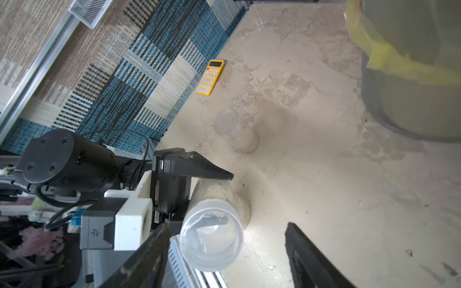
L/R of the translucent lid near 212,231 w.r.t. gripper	left
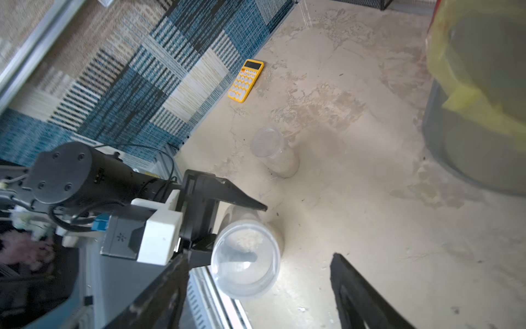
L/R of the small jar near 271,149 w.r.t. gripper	right
